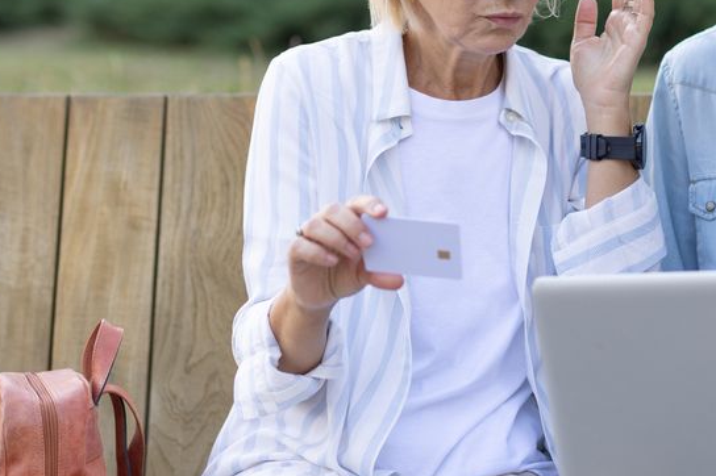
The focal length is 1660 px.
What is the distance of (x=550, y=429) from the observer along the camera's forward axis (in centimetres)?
258

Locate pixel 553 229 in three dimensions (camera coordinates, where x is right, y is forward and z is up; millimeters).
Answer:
(323, 2733, 14)

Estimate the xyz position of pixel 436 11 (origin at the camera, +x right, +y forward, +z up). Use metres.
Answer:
(0.13, 2.71, 0.37)

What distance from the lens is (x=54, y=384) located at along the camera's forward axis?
2.67 metres

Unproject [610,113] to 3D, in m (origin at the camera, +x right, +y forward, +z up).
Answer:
(0.40, 2.64, 0.20)

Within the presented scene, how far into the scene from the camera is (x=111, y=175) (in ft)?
10.7

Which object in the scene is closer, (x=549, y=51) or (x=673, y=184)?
(x=673, y=184)

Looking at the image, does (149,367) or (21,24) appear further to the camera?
(21,24)

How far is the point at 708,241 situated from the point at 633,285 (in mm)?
695

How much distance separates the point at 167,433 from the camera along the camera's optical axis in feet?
10.6

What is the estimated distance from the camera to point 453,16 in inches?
106

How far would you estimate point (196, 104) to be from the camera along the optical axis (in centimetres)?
324

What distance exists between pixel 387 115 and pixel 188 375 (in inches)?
30.8

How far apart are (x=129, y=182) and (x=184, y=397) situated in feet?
1.42

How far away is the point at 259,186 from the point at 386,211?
1.54ft

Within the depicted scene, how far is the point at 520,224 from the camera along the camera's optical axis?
270cm

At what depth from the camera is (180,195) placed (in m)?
3.24

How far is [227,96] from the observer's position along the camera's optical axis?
3207mm

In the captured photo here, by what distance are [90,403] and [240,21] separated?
8135mm

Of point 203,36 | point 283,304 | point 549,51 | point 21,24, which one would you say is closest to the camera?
point 283,304

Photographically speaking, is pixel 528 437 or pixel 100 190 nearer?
pixel 528 437

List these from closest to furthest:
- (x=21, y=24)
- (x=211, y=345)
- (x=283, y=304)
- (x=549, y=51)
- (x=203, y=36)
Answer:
(x=283, y=304) → (x=211, y=345) → (x=549, y=51) → (x=203, y=36) → (x=21, y=24)

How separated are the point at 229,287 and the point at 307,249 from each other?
3.00ft
